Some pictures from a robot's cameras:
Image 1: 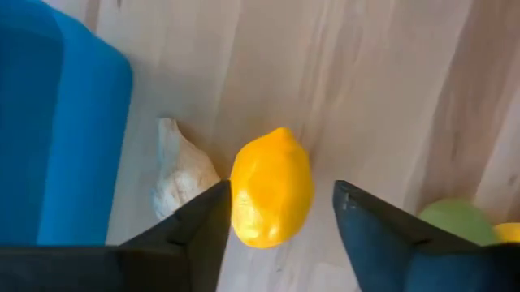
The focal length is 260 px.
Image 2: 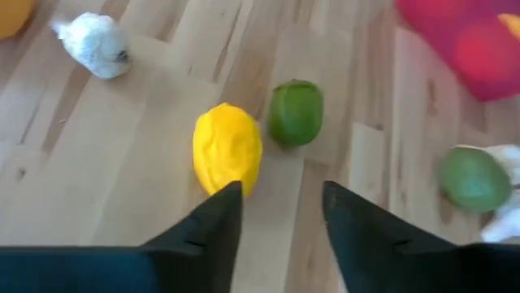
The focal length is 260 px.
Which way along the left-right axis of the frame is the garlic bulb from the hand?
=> Left
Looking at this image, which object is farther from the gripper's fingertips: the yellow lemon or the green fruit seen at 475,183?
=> The green fruit
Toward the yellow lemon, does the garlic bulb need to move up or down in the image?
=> Down
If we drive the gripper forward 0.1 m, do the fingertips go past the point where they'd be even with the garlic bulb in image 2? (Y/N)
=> Y
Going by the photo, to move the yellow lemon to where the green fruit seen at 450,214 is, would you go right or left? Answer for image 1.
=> Right
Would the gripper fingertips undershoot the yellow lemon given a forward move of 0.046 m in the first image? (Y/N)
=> N
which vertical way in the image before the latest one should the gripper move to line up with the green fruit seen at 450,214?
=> Down
